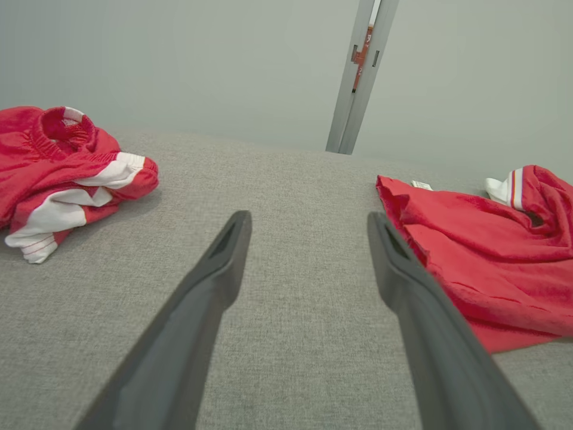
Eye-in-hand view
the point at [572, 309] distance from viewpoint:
22.5 centimeters
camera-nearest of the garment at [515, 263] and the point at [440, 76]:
The garment at [515, 263]
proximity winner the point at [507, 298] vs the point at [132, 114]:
The point at [507, 298]
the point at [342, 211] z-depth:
31.0 centimeters
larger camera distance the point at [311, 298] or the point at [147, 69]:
The point at [147, 69]
